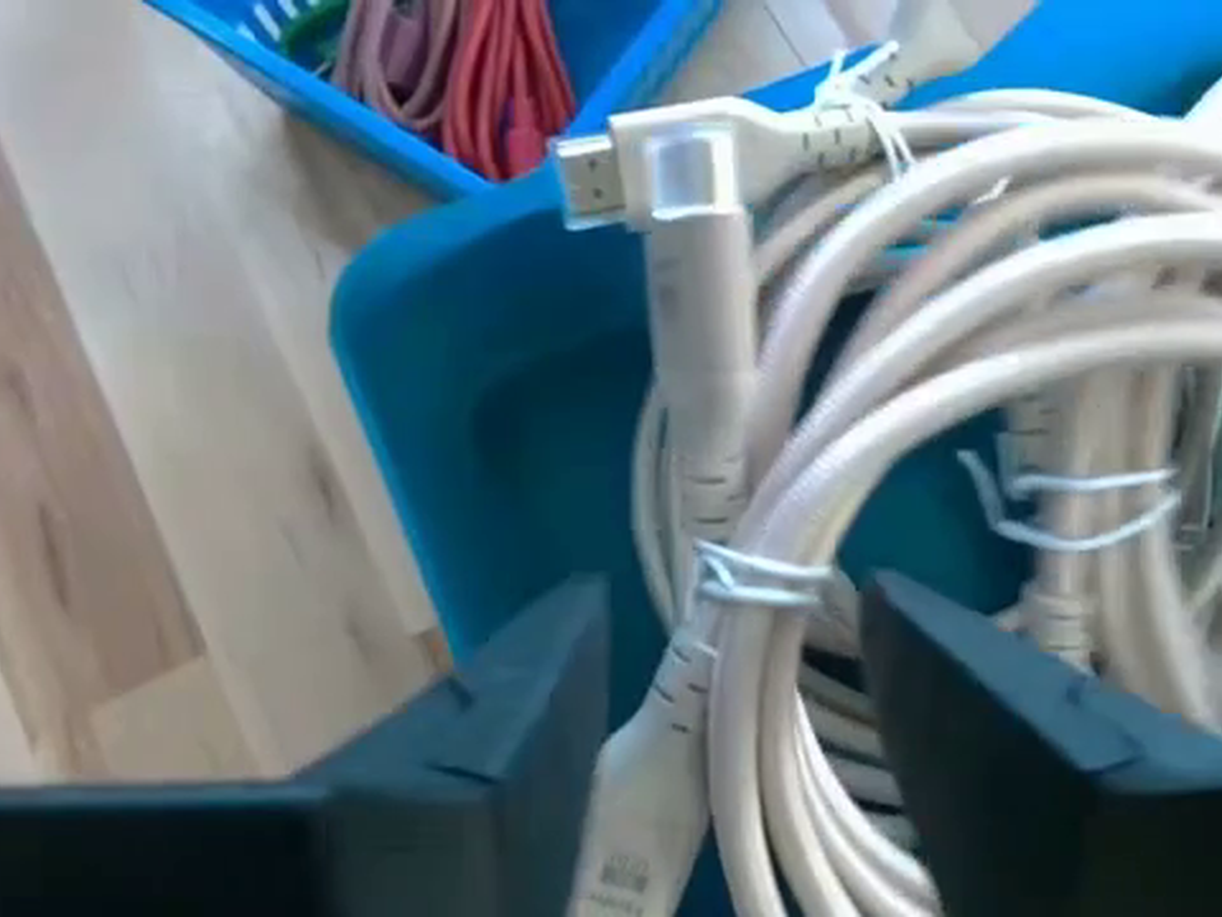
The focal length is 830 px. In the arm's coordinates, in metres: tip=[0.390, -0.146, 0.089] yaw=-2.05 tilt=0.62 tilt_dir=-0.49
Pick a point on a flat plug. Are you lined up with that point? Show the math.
Flat plug: at (632, 169)
Where the gripper would land if it went straight down: (748, 597)
Gap right in the picture ≈ -0.017 m
Gap up in the picture ≈ 0.072 m
Picture right, in the arm's axes = (cos(yaw), sin(yaw)) = (cos(-2.05), sin(-2.05)) = (-0.461, -0.887)
Picture up, in the arm's axes = (-sin(yaw), cos(yaw)) = (0.887, -0.461)
Move = gap right × picture right + gap up × picture up = -0.017 × (-0.461, -0.887) + 0.072 × (0.887, -0.461) = (0.072, -0.018) m
Goal = tip + move = (0.390, -0.146) + (0.072, -0.018) = (0.462, -0.164) m
Length of the move = √(0.072² + (-0.018)²) = 0.074 m
Lined up (within 0.02 m)? 0.074 ≥ 0.02, so no
